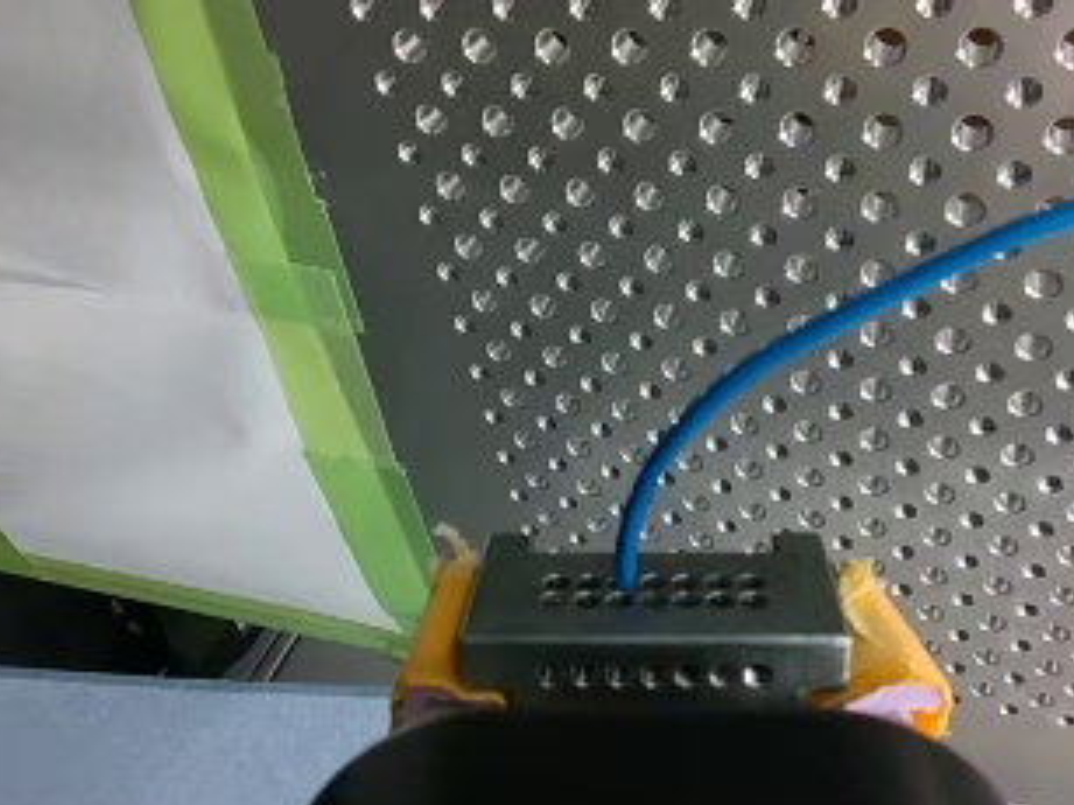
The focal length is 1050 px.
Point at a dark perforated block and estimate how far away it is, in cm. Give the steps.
Position in the image: (659, 621)
Endpoints: (463, 619), (844, 619)
Size in the image = 844 - 463 = 381 px
Physical size ≈ 4.0 cm
Depth = focal length × physical size / size in the image = 1050 × 4.0 / 381 = 11.0 cm
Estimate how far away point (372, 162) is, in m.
0.302
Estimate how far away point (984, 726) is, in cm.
40.2
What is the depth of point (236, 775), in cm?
55.9
